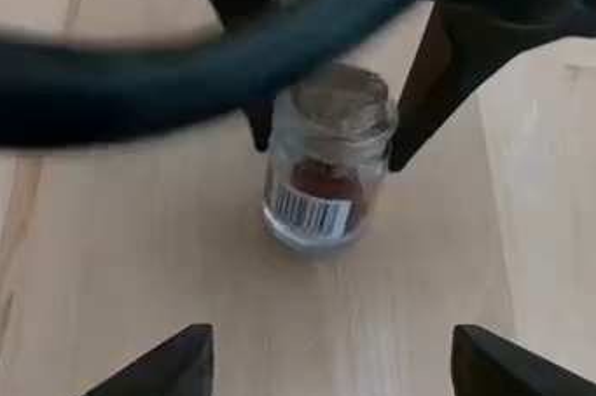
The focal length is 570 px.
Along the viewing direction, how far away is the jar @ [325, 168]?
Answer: around 18.3 cm
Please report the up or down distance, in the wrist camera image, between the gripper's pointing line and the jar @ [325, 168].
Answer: up: 1.6 cm
